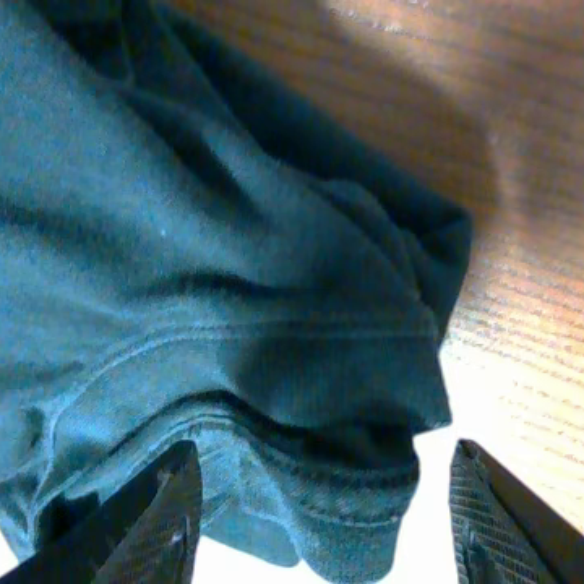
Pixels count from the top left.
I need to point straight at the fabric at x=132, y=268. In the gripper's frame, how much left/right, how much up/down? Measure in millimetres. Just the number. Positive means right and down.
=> (-43, -27)
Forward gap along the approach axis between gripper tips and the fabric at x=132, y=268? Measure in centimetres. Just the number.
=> 3.6
